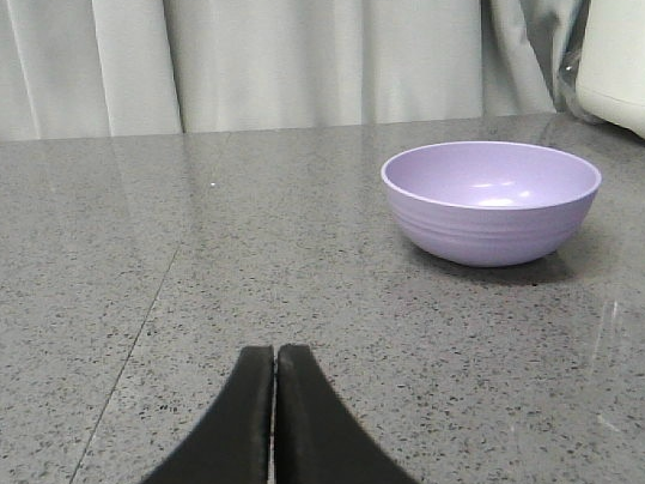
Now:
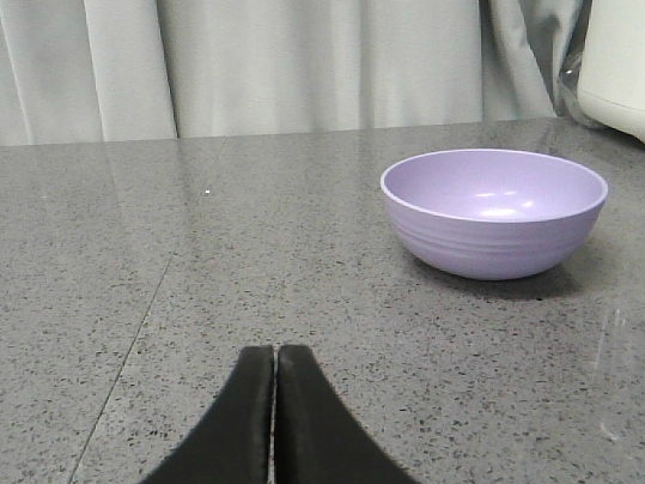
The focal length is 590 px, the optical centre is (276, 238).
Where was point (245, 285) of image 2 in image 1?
[250, 272]
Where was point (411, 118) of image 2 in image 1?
[412, 113]
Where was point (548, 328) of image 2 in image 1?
[542, 312]
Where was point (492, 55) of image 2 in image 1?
[492, 52]
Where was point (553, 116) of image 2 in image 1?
[552, 112]
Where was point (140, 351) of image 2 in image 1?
[150, 333]
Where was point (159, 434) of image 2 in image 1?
[169, 408]
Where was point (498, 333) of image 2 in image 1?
[494, 316]
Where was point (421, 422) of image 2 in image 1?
[419, 397]
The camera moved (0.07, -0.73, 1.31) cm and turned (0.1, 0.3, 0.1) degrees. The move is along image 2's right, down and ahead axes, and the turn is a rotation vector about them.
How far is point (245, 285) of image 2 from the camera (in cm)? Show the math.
Match in image 1: (250, 272)
Lens distortion: small
With the camera's turn undone = (250, 272) rotated by (-0.1, -0.3, -0.1) degrees = (247, 273)
Parallax in y = 273 - 285 = -12 px
Pixels from centre = 273 - 238 = 35 px
Depth = (focal length * move down - pixels from centre * move ahead) / parallax = (590 * (-0.73) - 35 * 1.31) / (-12) = (-430.7 - 45.85) / (-12) = -476.55 / (-12) = 39.7 cm
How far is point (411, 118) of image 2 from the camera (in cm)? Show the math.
Match in image 1: (412, 113)
Lens distortion: small
With the camera's turn undone = (412, 113) rotated by (-0.1, -0.3, -0.1) degrees = (408, 114)
Parallax in y = 114 - 118 = -4 px, too small to triangulate
Depth by eye ≈ 73.7 cm
